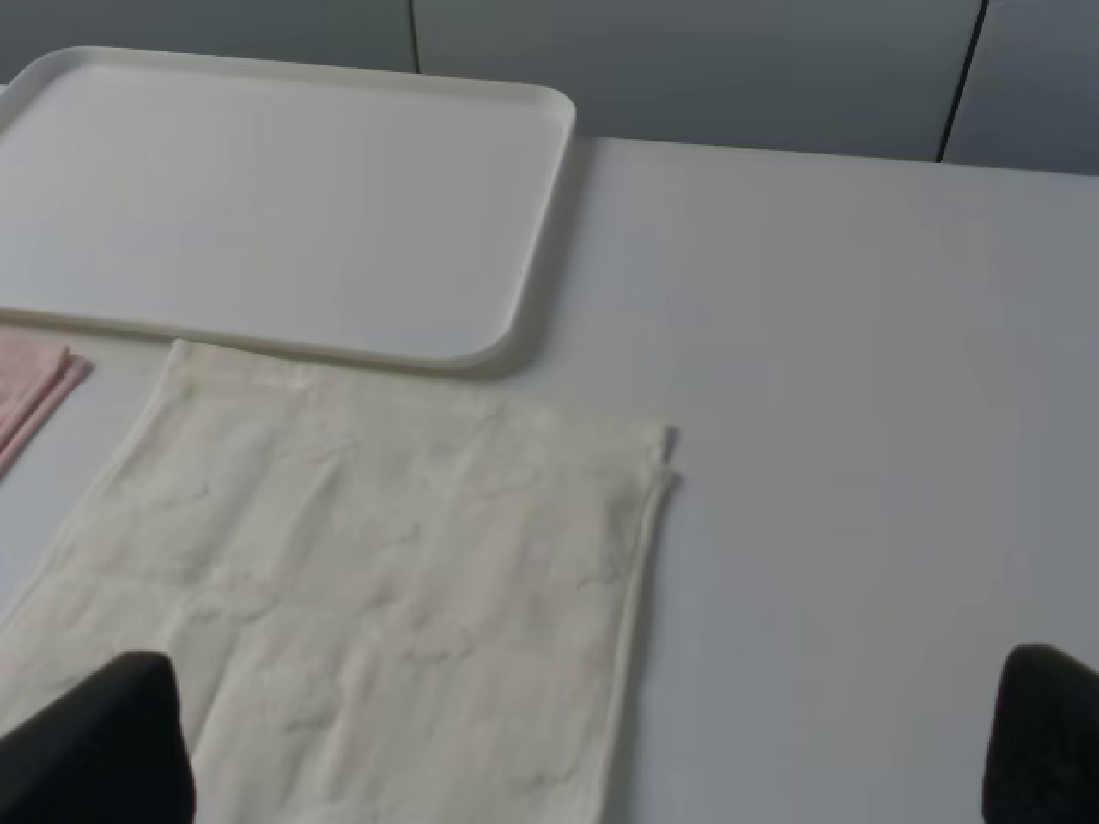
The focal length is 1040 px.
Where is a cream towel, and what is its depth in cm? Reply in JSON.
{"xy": [380, 586], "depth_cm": 43.7}
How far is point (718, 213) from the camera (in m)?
0.61
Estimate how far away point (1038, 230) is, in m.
0.60
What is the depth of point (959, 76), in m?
0.71
